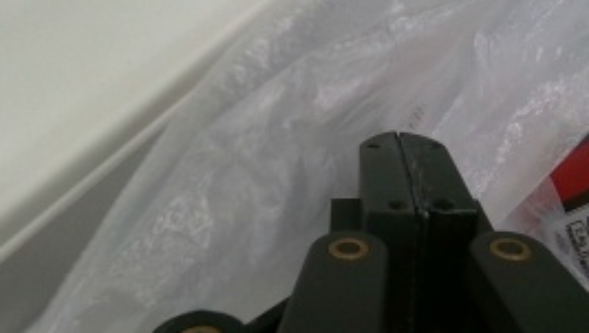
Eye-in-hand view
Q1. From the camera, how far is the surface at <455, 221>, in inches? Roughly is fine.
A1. Approx. 3 inches.

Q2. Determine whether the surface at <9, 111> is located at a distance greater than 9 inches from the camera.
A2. No.

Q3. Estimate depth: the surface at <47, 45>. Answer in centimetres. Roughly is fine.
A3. Approx. 11 centimetres.

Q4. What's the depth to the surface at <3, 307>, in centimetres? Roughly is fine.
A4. Approx. 10 centimetres.

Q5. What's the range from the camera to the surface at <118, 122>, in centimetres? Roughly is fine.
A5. Approx. 11 centimetres.

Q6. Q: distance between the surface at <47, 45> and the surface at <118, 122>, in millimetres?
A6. Approx. 24 millimetres.

